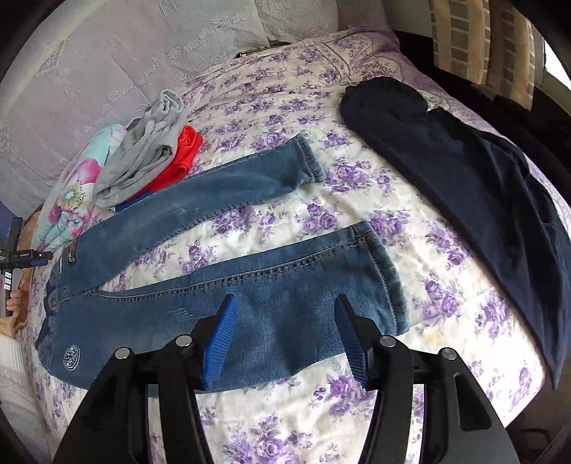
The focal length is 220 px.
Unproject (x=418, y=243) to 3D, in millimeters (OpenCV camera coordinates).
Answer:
(136, 0, 199)

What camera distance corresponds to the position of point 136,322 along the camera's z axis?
0.214 meters

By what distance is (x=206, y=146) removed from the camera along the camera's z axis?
1.362 ft

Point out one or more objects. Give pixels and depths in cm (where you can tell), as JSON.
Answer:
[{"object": "dark navy garment", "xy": [463, 186], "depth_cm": 21.4}, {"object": "flowered bed sheet", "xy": [354, 217]}]

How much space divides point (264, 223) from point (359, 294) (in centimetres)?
14.2

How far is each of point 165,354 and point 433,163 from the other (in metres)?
0.339

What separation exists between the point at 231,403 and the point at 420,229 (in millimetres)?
256

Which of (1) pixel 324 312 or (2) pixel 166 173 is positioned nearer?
(1) pixel 324 312

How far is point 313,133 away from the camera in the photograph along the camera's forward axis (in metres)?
0.349

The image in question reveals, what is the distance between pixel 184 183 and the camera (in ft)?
1.010

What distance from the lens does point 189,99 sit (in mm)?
510

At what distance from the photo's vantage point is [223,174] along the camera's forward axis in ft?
1.029

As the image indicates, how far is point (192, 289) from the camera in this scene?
0.220m

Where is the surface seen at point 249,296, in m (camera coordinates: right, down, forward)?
(-0.035, 0.051, 0.205)

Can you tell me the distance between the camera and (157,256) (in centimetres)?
27.7

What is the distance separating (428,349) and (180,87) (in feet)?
2.754

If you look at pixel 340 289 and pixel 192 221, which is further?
pixel 192 221

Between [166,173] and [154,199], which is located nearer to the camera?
[154,199]
